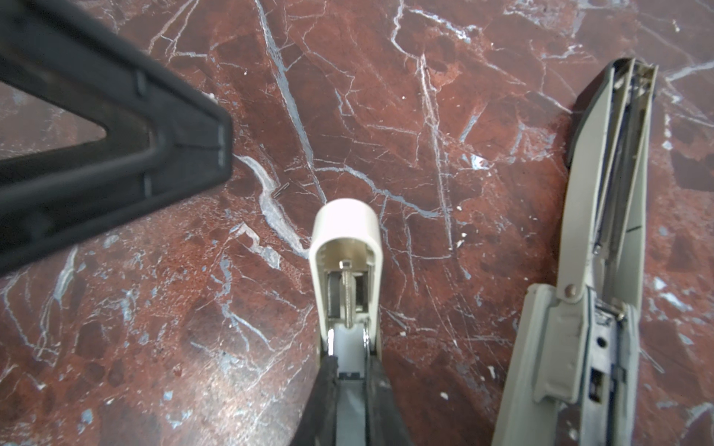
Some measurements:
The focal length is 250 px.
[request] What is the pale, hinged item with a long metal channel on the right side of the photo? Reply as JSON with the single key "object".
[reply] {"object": "stapler"}
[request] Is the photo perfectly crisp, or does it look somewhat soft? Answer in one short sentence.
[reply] The photo looks somewhat soft rather than perfectly crisp.
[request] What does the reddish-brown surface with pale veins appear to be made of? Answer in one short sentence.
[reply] It appears to be made of polished stone, such as marble.
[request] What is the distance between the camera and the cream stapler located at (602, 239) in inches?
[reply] 4.5
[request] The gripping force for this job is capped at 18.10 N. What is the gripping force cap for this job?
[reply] 18.10 N
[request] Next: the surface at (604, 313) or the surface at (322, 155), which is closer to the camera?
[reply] surface at (604, 313)
